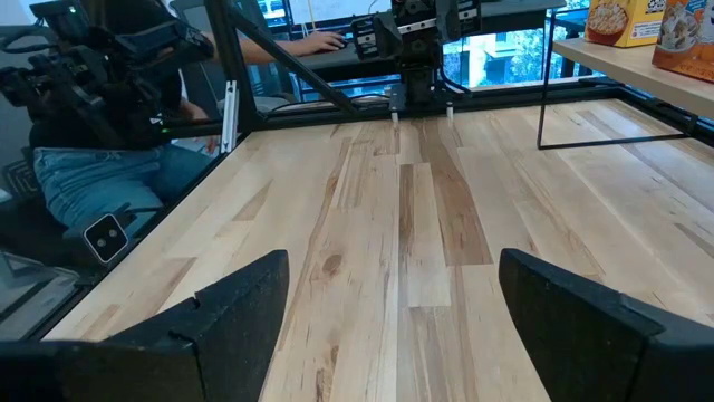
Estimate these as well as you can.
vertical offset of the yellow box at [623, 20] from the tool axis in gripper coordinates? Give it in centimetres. 9.9 up
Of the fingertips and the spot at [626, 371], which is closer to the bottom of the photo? the spot at [626, 371]
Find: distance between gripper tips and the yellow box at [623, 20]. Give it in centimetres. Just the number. 41.2
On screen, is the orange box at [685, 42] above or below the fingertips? above
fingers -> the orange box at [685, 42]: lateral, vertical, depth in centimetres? 22.4 to the right, 7.1 up, 19.1 forward
